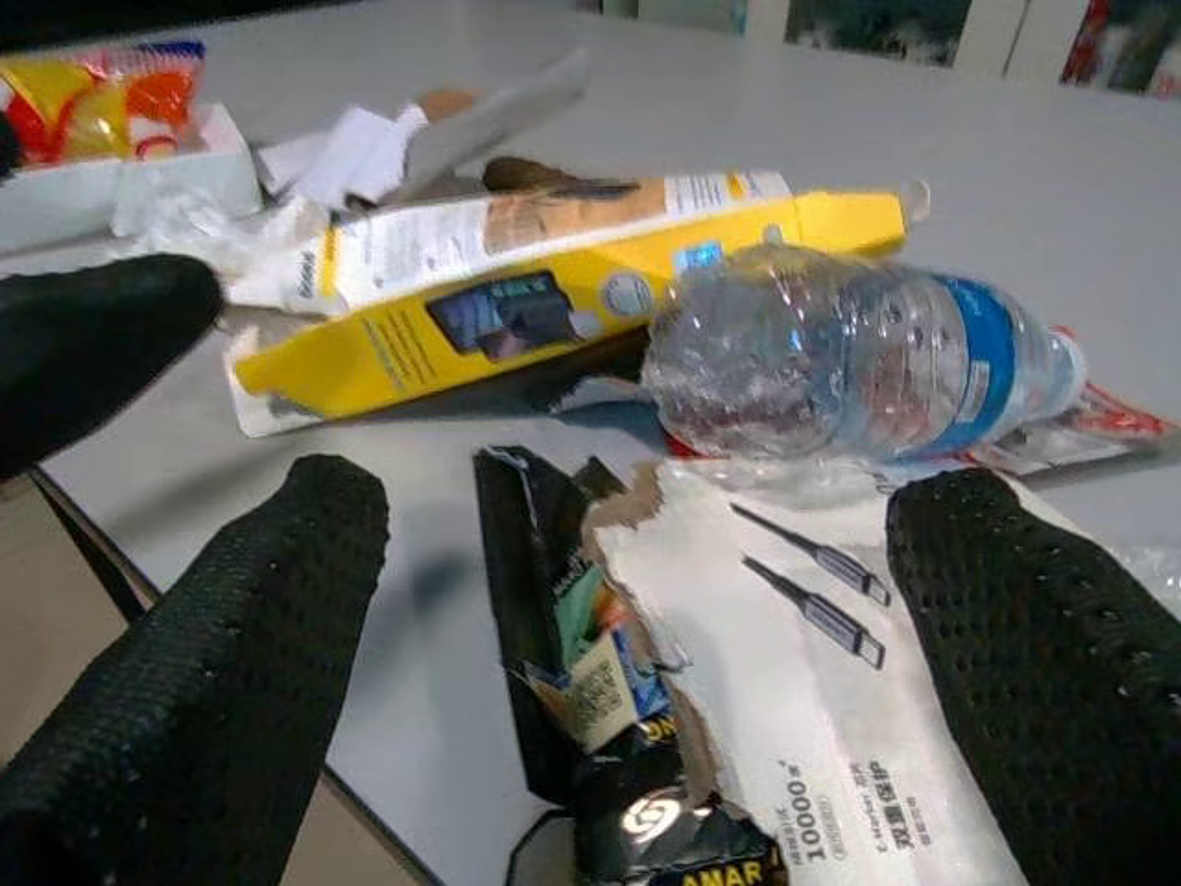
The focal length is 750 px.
Before the grasp: does the bottle at pixel (788, 351) fit within a 3cm grip aperture? Write 1 for yes and 0 for no.

0

